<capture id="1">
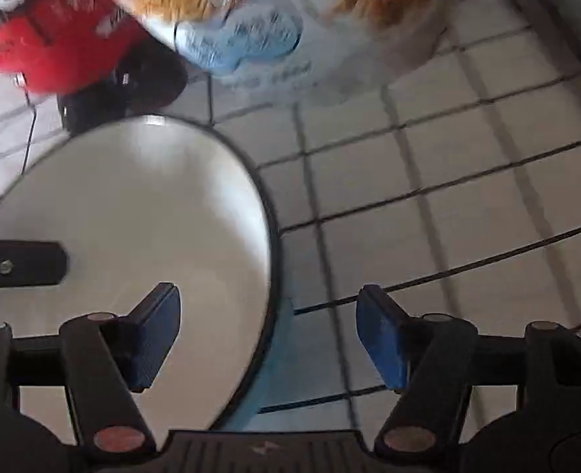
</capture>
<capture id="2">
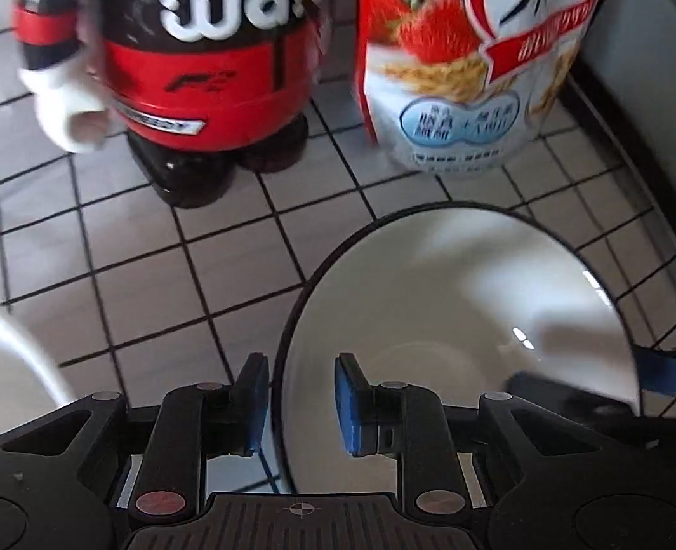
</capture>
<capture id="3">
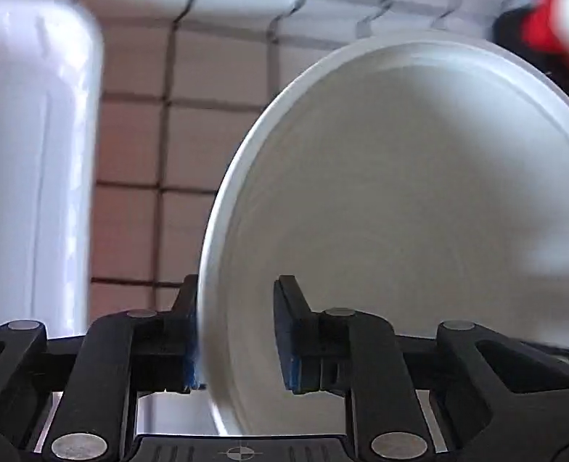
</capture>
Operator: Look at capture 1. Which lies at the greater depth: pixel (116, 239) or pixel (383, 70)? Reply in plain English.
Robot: Pixel (383, 70).
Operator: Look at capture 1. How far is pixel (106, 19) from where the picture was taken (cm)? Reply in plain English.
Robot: Roughly 21.7 centimeters from the viewpoint.
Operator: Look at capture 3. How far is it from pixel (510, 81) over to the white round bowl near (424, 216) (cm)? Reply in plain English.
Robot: I'd say 5.2 centimeters.
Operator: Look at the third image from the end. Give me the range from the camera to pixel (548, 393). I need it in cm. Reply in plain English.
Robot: The depth is 6.6 centimeters.
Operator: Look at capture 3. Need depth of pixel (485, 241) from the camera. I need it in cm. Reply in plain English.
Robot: I'd estimate 18.4 centimeters.
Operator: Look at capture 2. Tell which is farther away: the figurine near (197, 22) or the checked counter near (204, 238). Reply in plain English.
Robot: Looks like the checked counter.
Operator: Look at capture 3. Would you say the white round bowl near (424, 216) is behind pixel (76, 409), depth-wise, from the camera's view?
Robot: Yes
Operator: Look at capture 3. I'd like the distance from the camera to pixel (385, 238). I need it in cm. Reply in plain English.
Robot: Around 16.8 centimeters.
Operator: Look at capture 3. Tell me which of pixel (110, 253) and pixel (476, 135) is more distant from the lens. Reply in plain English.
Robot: The farther one is pixel (110, 253).
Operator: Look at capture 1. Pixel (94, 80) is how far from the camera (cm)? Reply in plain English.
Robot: Looks like 24.3 centimeters.
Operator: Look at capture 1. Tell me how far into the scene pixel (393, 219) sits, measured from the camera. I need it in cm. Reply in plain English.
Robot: Somewhere near 21.3 centimeters.
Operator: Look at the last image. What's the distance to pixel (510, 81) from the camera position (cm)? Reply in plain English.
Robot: Somewhere near 15.4 centimeters.
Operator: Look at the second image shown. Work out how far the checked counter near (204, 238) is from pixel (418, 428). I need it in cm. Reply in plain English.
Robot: roughly 16.7 centimeters
